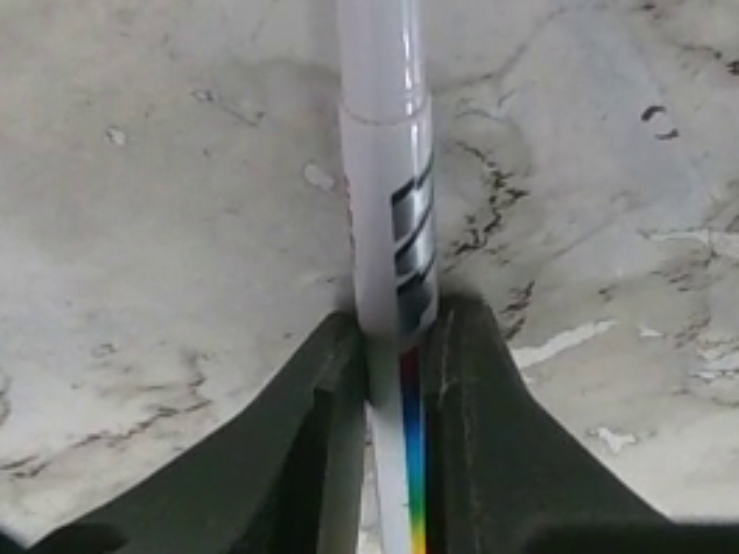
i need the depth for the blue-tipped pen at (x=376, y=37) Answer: Around 11.1 centimeters.
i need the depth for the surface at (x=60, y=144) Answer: Around 12.7 centimeters.
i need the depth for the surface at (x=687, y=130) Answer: Around 12.6 centimeters.
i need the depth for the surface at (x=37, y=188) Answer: Around 13.2 centimeters.
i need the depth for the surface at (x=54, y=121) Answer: Around 12.4 centimeters.
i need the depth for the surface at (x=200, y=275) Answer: Around 14.3 centimeters.
